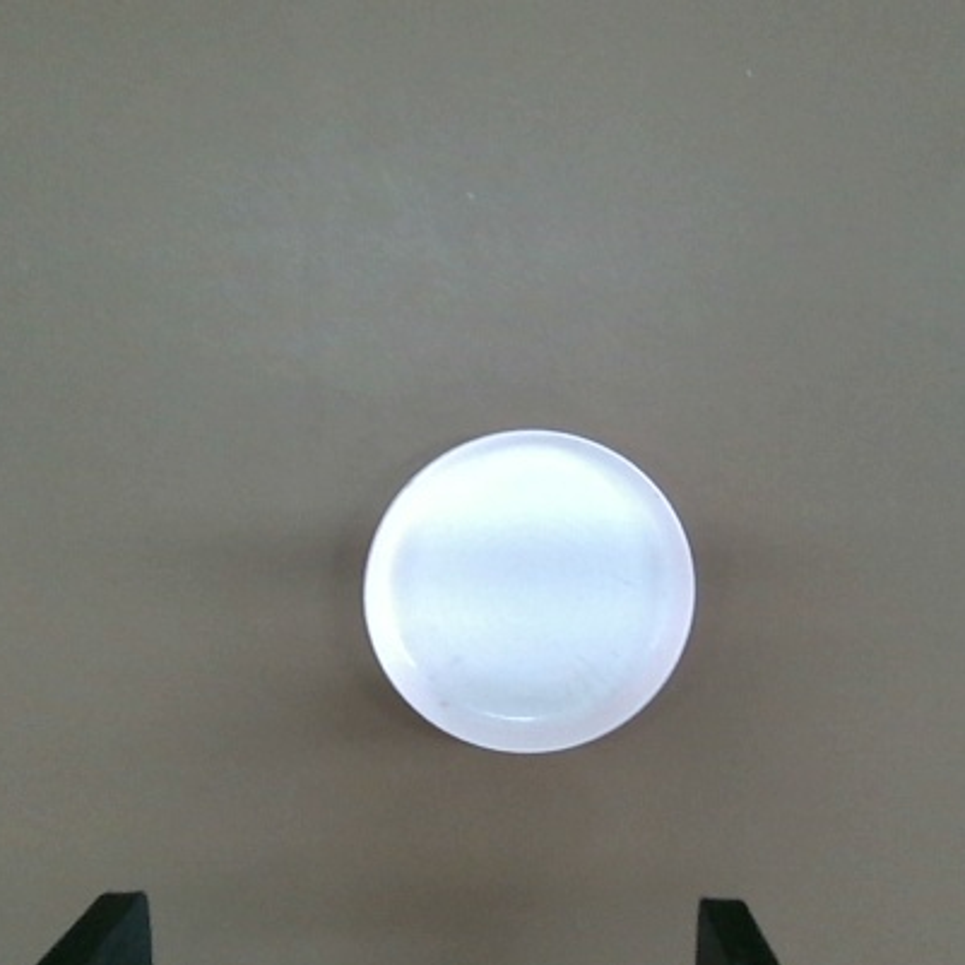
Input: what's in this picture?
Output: A white, shallow round dish sits on a plain grey-brown surface, with two dark gripper tips at the bottom edge.
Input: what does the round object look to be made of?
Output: It looks like smooth, shiny plastic or ceramic.
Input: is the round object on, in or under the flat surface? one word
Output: On
Input: If I want the jaws centered on the point at (533, 590) vertically in the wrist view, how far up or down do I go? (in mm) Leave out the unit. Use signs: + is up.
Output: 11
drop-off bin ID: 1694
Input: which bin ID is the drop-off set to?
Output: Bin 1694
